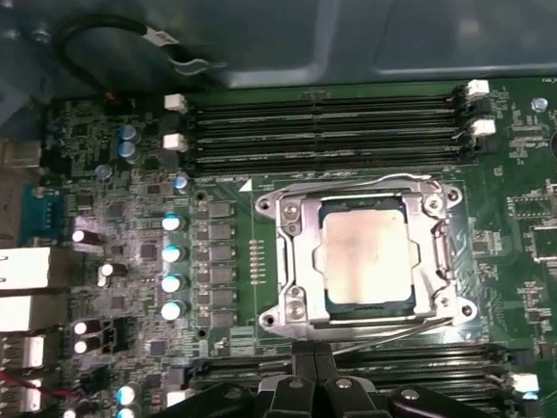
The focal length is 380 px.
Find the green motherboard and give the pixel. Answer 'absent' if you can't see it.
(519, 215)
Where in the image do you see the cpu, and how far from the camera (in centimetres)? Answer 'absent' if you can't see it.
(368, 261), 18 cm
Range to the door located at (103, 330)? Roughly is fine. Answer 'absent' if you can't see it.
absent
